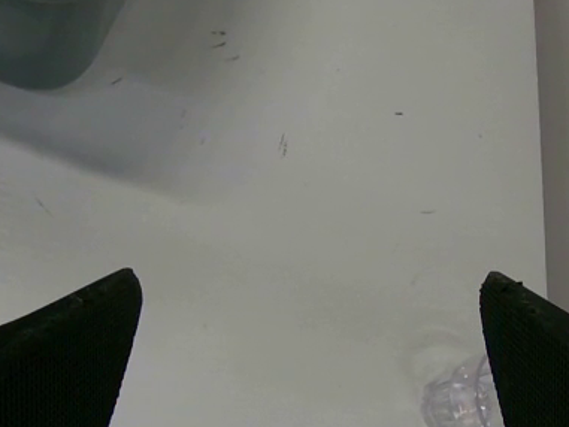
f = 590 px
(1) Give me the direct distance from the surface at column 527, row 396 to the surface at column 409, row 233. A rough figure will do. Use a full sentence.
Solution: In the real scene, the surface at column 527, row 396 and the surface at column 409, row 233 are separated by 317 millimetres, point to point.
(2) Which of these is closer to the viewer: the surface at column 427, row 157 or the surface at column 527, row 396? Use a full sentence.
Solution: Looking at the surface at column 427, row 157 and the surface at column 527, row 396, what sits nearer the lens is the surface at column 527, row 396.
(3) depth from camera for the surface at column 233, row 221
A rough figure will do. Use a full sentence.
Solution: The surface at column 233, row 221 lies at roughly 379 millimetres from the camera.
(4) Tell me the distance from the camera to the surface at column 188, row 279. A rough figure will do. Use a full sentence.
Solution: The z-distance from the camera to the surface at column 188, row 279 is 356 millimetres.
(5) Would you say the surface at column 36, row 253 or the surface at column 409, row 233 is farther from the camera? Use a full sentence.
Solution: Comparing how far the surface at column 36, row 253 and the surface at column 409, row 233 are from the camera, the farther is the surface at column 409, row 233.
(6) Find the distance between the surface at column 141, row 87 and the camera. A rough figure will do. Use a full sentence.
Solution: The estimated depth of the surface at column 141, row 87 from the camera is 392 millimetres.
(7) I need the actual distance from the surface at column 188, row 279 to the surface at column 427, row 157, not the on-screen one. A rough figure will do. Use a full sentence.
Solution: The 3D distance between the surface at column 188, row 279 and the surface at column 427, row 157 comes to 213 millimetres.
